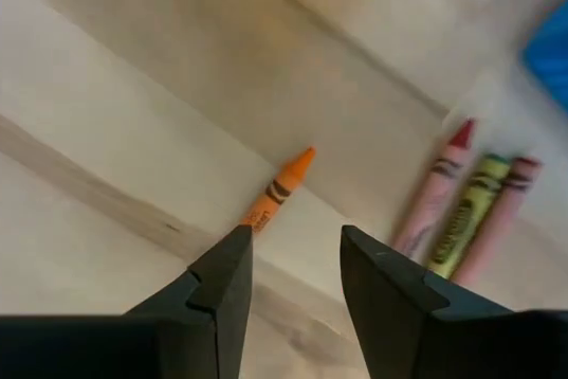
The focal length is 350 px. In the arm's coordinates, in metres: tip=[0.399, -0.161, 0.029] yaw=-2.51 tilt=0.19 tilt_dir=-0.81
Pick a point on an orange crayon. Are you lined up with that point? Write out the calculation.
Orange crayon: pixel (288, 179)
Where the gripper would land: (298, 218)
Error right in the image ≈ -0.005 m
Error up in the image ≈ 0.016 m
Image right, in the arm's axes = (cos(yaw), sin(yaw)) = (cos(-2.51), sin(-2.51)) = (-0.807, -0.590)
Image up, in the arm's axes = (-sin(yaw), cos(yaw)) = (0.590, -0.807)
Move = error right · image right + error up · image up = -0.005 · (-0.807, -0.590) + 0.016 · (0.590, -0.807) = (0.013, -0.010) m
New position = tip + move = (0.399, -0.161) + (0.013, -0.010) = (0.412, -0.171) m
Distance to move = √(0.013² + (-0.010)²) = 0.016 m
Lined up (within 0.02 m)? 0.016 < 0.02, so yes
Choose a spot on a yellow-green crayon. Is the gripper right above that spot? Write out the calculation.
Yellow-green crayon: pixel (492, 170)
Where the gripper would land: (298, 218)
Error right in the image ≈ 0.076 m
Error up in the image ≈ 0.020 m
Image right, in the arm's axes = (cos(yaw), sin(yaw)) = (cos(-2.51), sin(-2.51)) = (-0.807, -0.590)
Image up, in the arm's axes = (-sin(yaw), cos(yaw)) = (0.590, -0.807)
Move = error right · image right + error up · image up = 0.076 · (-0.807, -0.590) + 0.020 · (0.590, -0.807) = (-0.050, -0.061) m
New position = tip + move = (0.399, -0.161) + (-0.050, -0.061) = (0.349, -0.222) m
Distance to move = √((-0.050)² + (-0.061)²) = 0.079 m
Lined up (within 0.02 m)? 0.079 ≥ 0.02, so no
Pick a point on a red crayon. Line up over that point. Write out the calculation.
Red crayon: pixel (424, 216)
Where the gripper would land: (298, 218)
Error right in the image ≈ 0.051 m
Error up in the image ≈ 0.001 m
Image right, in the arm's axes = (cos(yaw), sin(yaw)) = (cos(-2.51), sin(-2.51)) = (-0.807, -0.590)
Image up, in the arm's axes = (-sin(yaw), cos(yaw)) = (0.590, -0.807)
Move = error right · image right + error up · image up = 0.051 · (-0.807, -0.590) + 0.001 · (0.590, -0.807) = (-0.041, -0.031) m
New position = tip + move = (0.399, -0.161) + (-0.041, -0.031) = (0.358, -0.192) m
Distance to move = √((-0.041)² + (-0.031)²) = 0.051 m
Lined up already (within 0.02 m)? 0.051 ≥ 0.02, so no
